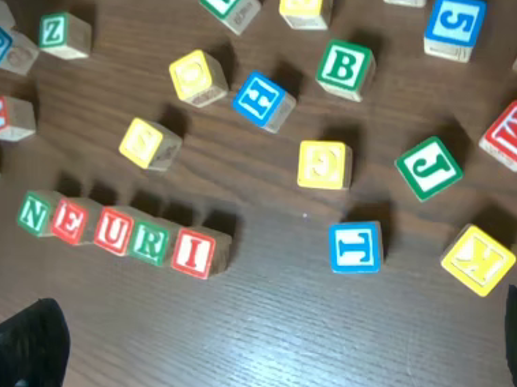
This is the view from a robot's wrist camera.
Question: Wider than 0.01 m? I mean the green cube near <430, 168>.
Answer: Yes.

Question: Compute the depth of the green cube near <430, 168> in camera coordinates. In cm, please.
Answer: ~27 cm.

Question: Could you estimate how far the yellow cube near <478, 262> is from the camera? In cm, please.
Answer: ~25 cm.

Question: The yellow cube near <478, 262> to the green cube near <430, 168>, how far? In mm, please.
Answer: ~60 mm.

